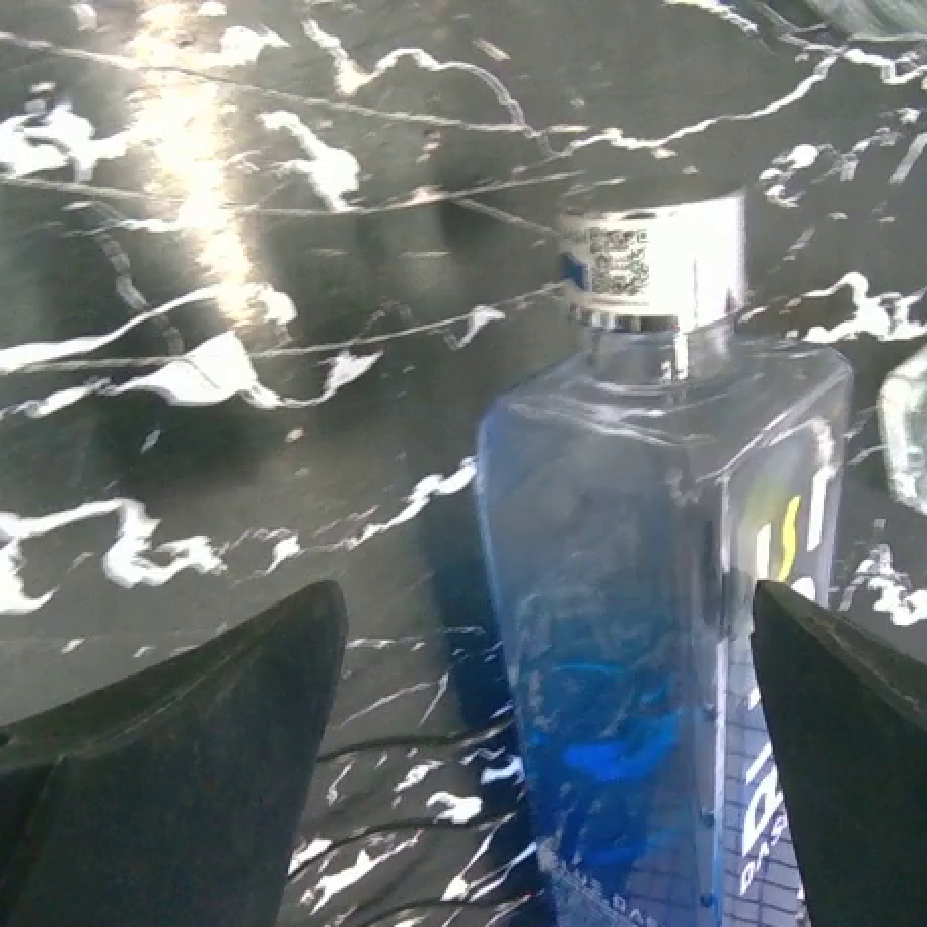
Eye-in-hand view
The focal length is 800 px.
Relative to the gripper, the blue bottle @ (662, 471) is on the right.
